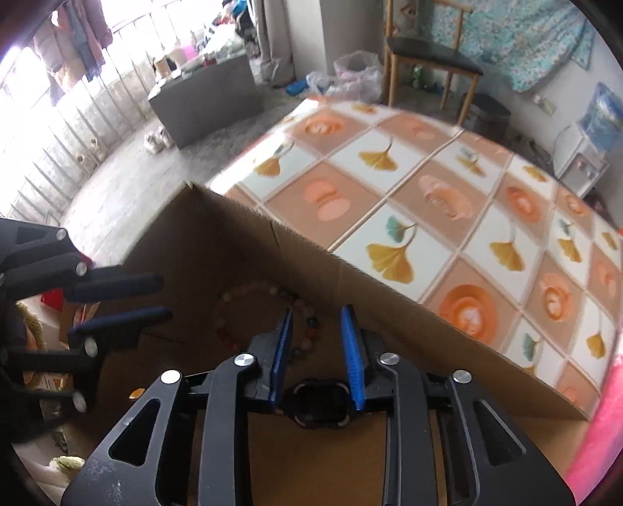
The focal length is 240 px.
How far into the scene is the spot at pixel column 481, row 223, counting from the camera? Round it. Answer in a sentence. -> Relative to the camera, the spot at pixel column 481, row 223 sits at a depth of 0.23 m.
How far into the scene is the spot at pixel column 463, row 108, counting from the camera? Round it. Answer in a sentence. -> Relative to the camera, the spot at pixel column 463, row 108 sits at a depth of 0.76 m.
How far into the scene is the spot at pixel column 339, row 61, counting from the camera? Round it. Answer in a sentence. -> Relative to the camera, the spot at pixel column 339, row 61 sits at a depth of 1.03 m.
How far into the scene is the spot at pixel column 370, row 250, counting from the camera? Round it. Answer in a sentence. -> Relative to the camera, the spot at pixel column 370, row 250 sits at a depth of 0.23 m.
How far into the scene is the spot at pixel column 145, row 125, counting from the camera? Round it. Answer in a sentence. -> Relative to the camera, the spot at pixel column 145, row 125 sits at a depth of 1.52 m.
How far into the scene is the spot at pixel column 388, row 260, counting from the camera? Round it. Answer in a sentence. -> Relative to the camera, the spot at pixel column 388, row 260 sits at a depth of 0.22 m.
